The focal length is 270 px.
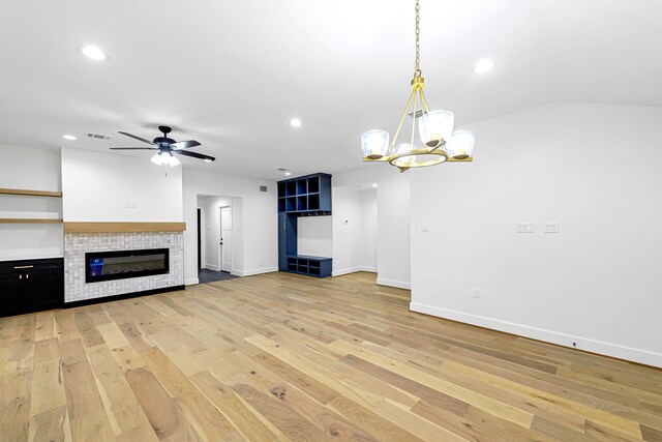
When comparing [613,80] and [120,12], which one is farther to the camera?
[613,80]

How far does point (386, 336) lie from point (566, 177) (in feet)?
9.01

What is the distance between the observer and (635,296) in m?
2.70

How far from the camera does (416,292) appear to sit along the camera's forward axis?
13.9 ft

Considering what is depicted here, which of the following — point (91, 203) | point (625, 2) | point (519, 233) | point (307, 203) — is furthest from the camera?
point (307, 203)

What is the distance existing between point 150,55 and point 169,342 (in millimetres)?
2989

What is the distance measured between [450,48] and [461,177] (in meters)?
2.04

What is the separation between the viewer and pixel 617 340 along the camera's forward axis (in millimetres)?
2771

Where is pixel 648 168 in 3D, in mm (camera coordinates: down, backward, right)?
(-518, -2652, 3115)

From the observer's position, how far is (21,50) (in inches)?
81.3

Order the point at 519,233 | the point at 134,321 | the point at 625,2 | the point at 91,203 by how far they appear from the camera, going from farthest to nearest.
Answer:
the point at 91,203
the point at 134,321
the point at 519,233
the point at 625,2

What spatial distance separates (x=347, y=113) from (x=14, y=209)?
5.75 metres

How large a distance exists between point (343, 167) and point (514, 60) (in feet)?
14.2

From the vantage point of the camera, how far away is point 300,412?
6.56 feet

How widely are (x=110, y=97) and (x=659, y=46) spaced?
4.76 m

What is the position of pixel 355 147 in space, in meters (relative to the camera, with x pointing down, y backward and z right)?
(-1.29, -4.73, 0.43)

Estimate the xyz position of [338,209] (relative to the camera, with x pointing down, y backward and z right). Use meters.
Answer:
(-0.31, -7.30, 0.21)

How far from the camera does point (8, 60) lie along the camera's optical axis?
7.19ft

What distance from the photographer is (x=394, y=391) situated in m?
2.24

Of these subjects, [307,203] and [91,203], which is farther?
[307,203]

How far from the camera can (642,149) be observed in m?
2.68

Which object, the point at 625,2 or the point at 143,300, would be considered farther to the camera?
the point at 143,300

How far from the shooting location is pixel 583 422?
6.16ft
